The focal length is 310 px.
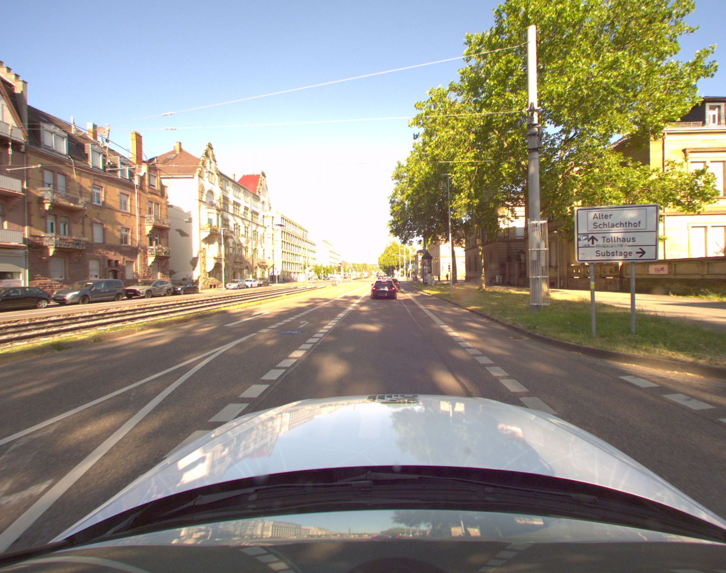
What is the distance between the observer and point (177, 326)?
10630mm

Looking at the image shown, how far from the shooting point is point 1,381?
5298 mm

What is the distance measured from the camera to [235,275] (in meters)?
57.5

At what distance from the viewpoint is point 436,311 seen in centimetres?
1391

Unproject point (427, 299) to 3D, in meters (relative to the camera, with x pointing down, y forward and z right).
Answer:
(0.90, 21.05, 4.51)

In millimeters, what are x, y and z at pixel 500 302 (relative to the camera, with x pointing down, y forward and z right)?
(775, 15078, 6938)

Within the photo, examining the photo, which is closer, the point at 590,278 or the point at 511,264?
the point at 590,278

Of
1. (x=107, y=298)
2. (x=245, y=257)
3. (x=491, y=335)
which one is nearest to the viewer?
(x=491, y=335)

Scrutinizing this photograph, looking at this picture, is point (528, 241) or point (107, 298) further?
point (107, 298)

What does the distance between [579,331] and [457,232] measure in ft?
110

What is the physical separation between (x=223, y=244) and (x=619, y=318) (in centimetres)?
5149

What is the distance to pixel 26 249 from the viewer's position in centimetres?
2504

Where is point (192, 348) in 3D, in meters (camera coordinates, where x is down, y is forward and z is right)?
(1.36, 7.42, -3.79)

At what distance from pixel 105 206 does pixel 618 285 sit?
42.6 meters

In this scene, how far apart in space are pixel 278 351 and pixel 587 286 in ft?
71.8

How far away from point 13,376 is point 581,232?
1077 centimetres

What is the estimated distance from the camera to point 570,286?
22218mm

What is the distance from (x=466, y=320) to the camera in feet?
35.8

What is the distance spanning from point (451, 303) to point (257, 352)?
43.1 feet

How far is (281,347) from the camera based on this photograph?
23.7ft

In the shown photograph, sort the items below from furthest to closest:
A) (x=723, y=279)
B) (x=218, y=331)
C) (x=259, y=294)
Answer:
1. (x=259, y=294)
2. (x=723, y=279)
3. (x=218, y=331)

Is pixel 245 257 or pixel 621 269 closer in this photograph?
pixel 621 269

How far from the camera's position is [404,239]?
38.4 meters
